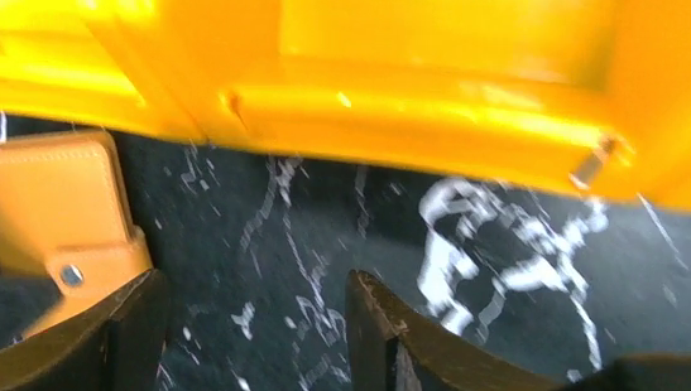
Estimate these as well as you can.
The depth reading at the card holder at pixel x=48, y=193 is 20.1 cm.
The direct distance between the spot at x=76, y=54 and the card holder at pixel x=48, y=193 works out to 6.6 cm.
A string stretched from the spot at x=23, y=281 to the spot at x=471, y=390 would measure 19.2 cm.
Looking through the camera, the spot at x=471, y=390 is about 6.6 cm away.
